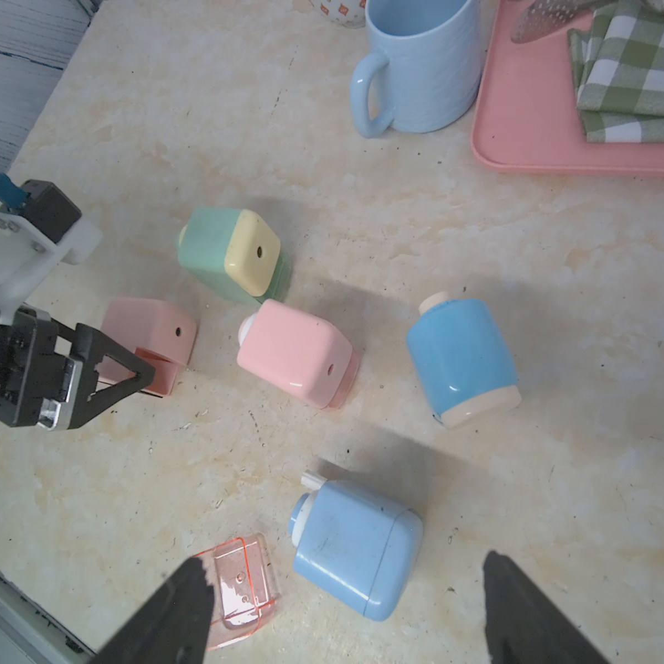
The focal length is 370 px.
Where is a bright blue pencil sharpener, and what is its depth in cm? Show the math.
Location: (354, 531)
Opposite edges: (290, 521), (410, 570)
Span in the image = sqrt((410 - 290)^2 + (570 - 521)^2) = 130 px
Physical span ≈ 7.6 cm
Distance from the camera = focal length * physical span / span in the image = 370 * 7.6 / 130 = 21.6 cm
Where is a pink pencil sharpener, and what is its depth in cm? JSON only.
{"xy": [295, 349], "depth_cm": 25.5}
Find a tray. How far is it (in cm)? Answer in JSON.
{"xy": [528, 136], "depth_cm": 32.7}
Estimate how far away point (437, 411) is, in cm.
23.1
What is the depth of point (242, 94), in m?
0.446
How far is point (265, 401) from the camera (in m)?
0.335
